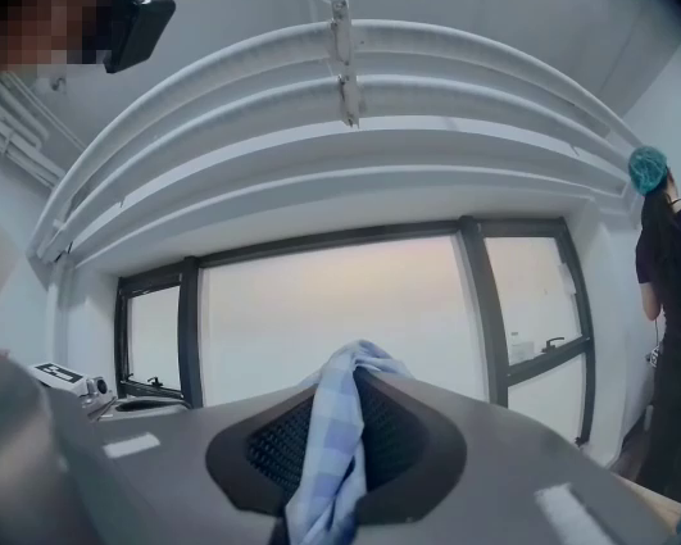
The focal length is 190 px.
In this photo, of the spot at <358, 323> and the spot at <260, 144>, the one closer to the camera is the spot at <260, 144>.
Seen from the camera, the spot at <287, 262> lies at a depth of 106.7 cm.
From the viewpoint of this photo, the spot at <479, 313> is 85.6 cm away.
Of the spot at <322, 262> and the spot at <209, 157>, the lower depth value goes to the spot at <209, 157>.
A straight line from the spot at <479, 313> to the spot at <287, 262> would be 106.4 cm long.
